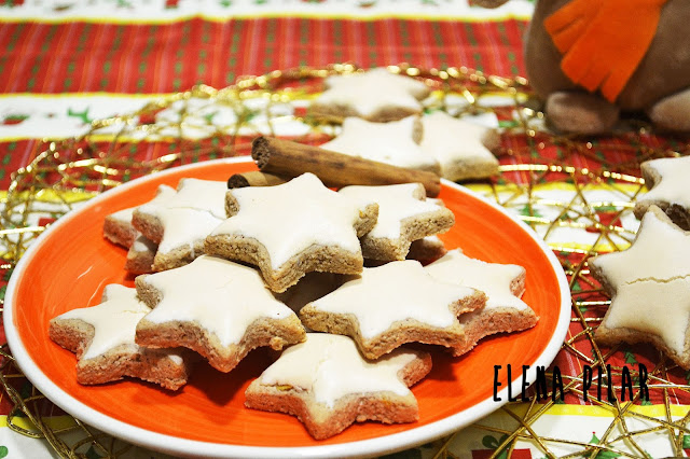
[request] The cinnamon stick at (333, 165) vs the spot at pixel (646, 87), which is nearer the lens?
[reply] the cinnamon stick at (333, 165)
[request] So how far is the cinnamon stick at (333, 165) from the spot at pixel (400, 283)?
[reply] 82 mm
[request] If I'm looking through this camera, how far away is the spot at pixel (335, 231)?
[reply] 368 mm
